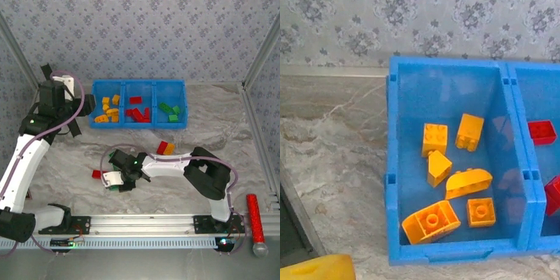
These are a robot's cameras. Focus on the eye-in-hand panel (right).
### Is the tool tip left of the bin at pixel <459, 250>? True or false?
false

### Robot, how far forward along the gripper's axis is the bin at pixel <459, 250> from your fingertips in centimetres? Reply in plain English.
20.9 centimeters in the pointing direction.

